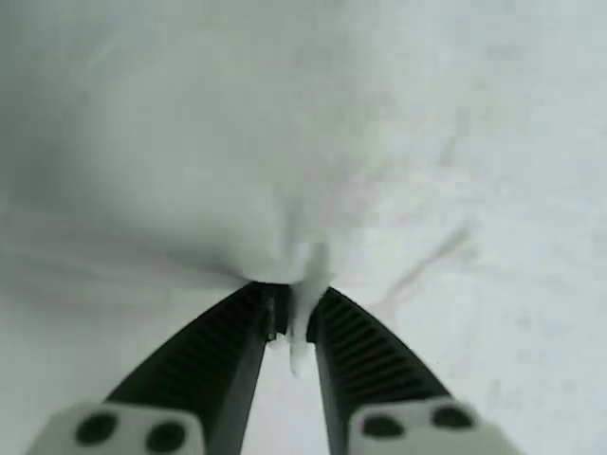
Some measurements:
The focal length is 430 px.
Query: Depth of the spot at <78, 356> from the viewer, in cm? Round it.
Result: 15 cm
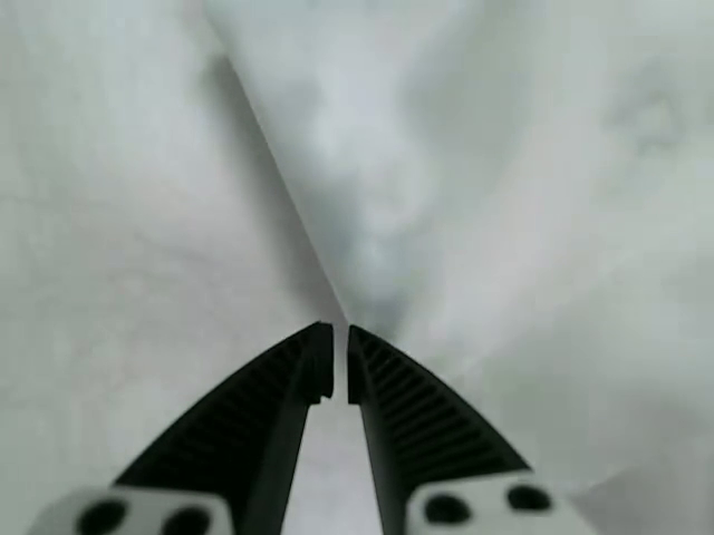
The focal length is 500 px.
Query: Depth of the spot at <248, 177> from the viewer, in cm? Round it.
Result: 15 cm
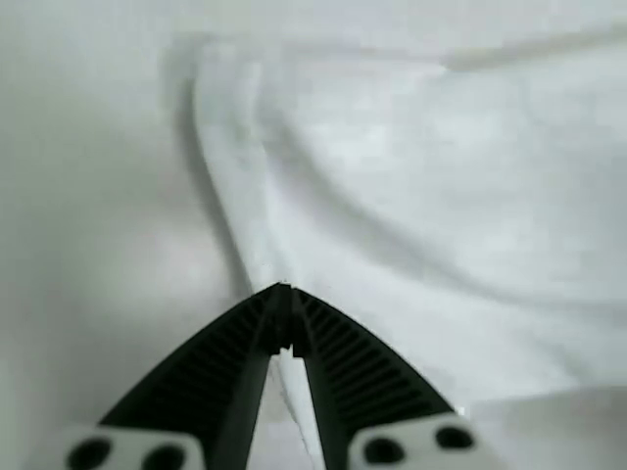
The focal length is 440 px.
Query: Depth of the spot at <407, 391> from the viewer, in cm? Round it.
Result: 9 cm
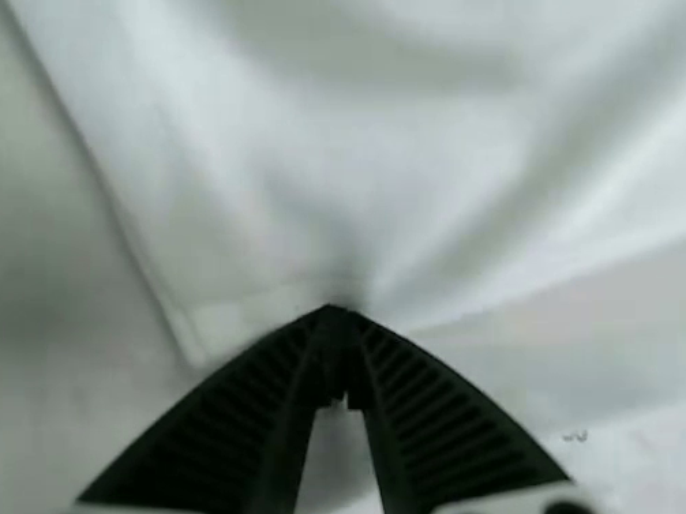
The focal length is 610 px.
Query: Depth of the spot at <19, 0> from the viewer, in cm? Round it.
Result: 10 cm
